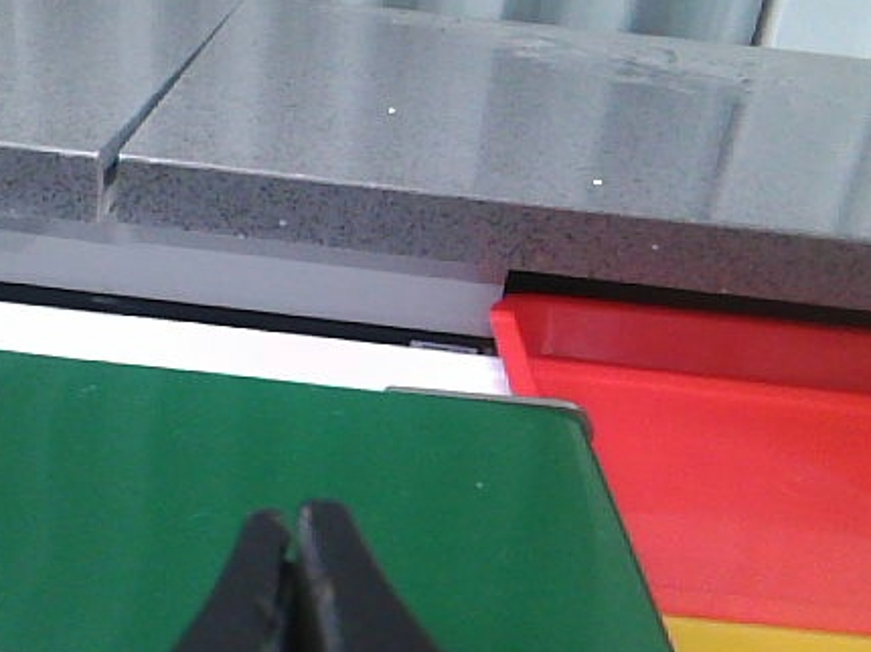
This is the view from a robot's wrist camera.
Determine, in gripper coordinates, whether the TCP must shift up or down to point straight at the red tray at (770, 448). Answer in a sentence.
In the gripper's own frame, pointing straight at the red tray at (770, 448) requires the gripper to move down.
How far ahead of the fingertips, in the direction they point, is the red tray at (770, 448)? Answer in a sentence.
The along-axis distance from the fingertips to the red tray works out to 13.5 in.
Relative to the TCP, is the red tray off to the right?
yes
